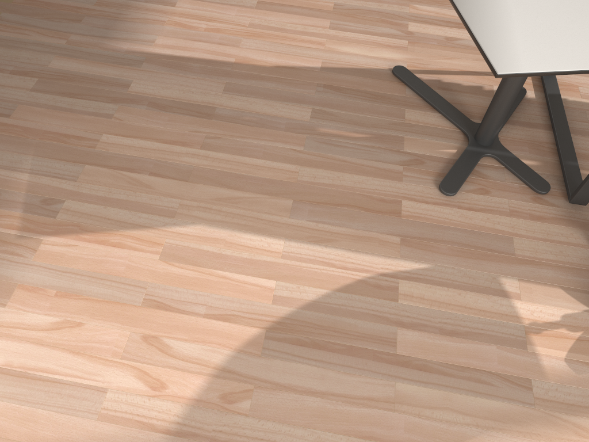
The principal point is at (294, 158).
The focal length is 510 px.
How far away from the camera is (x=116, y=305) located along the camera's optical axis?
5.37ft

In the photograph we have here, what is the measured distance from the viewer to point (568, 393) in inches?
60.4

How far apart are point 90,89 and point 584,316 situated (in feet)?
7.03

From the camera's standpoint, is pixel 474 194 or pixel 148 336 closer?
pixel 148 336

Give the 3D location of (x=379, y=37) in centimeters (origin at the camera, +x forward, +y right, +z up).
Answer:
(263, 44, 63)

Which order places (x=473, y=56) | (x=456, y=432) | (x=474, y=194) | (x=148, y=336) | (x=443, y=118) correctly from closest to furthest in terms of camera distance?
(x=456, y=432) → (x=148, y=336) → (x=474, y=194) → (x=443, y=118) → (x=473, y=56)

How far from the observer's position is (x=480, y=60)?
2.55 m

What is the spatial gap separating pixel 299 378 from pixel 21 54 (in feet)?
6.40

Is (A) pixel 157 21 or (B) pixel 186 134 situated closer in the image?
(B) pixel 186 134

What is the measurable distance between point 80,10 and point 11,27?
0.34m

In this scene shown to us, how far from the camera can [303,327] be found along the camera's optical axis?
162cm

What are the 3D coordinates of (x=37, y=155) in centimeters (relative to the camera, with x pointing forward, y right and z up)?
(202, -102, 1)

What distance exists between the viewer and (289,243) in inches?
71.5

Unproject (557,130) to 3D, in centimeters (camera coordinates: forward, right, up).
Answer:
(222, 115, 12)

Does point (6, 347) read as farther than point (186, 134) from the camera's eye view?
No

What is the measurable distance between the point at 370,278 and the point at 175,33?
159 centimetres

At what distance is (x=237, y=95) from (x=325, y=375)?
126 centimetres

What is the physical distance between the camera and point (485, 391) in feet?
5.00

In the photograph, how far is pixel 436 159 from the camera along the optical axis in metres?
2.11

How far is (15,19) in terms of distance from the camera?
2564mm

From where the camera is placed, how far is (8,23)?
8.34 feet

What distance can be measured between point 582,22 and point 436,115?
2.55ft

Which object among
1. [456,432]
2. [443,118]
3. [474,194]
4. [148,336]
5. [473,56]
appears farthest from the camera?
[473,56]
